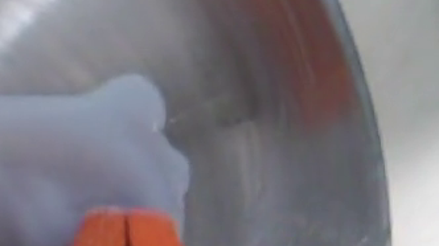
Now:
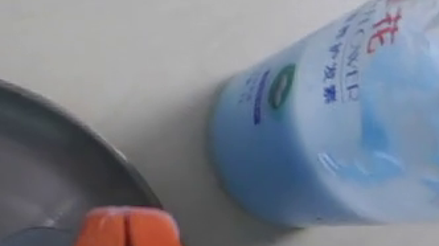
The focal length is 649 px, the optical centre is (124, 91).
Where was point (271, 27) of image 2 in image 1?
out of view
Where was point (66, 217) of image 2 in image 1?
[115, 33]
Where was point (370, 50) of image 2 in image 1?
out of view
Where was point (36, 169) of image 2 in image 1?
out of view
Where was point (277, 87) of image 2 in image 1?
out of view
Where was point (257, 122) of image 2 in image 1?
out of view
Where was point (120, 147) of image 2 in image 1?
out of view
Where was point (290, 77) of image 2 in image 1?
out of view
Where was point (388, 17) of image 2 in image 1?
out of view
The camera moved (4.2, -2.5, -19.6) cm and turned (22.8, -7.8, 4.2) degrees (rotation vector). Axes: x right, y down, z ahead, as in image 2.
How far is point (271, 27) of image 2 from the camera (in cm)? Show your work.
Same point in image 1: out of view, so can't triangulate
Estimated depth: about 36.1 cm
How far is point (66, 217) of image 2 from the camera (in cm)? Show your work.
Same point in image 1: (115, 33)
Lens distortion: small
Corrected for the turn = (115, 33) rotated by (-22.8, 7.8, -4.2) degrees = (212, 296)
Parallax in x = 212 - 66 = 146 px
Pixels from centre = 212 - 124 = 88 px
Depth = (focal length * move right - pixels from centre * move ahead) / parallax = (649 * 4.2 - 88 * (-19.6)) / 146 = (2725.8 - (-1724.8)) / 146 = 4450.6 / 146 = 30.5 cm
